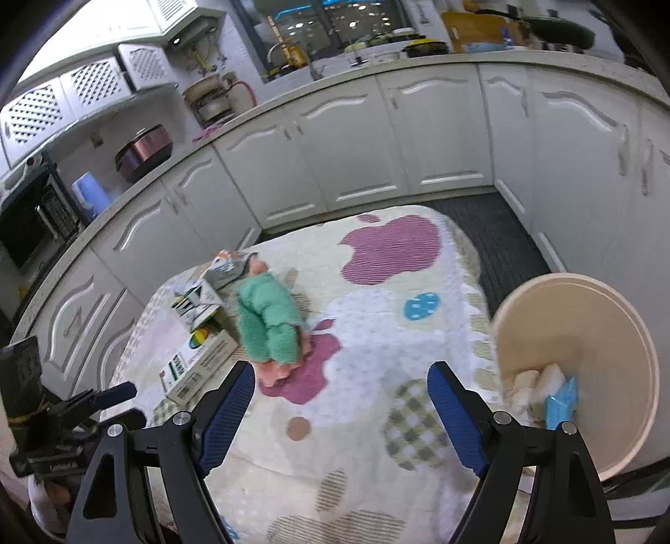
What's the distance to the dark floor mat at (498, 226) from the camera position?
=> 0.949 metres
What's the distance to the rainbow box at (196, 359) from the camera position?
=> 0.242 metres
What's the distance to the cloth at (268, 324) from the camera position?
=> 0.238 metres
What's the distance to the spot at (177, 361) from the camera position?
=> 0.254 metres
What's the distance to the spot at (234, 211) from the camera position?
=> 1.300 metres
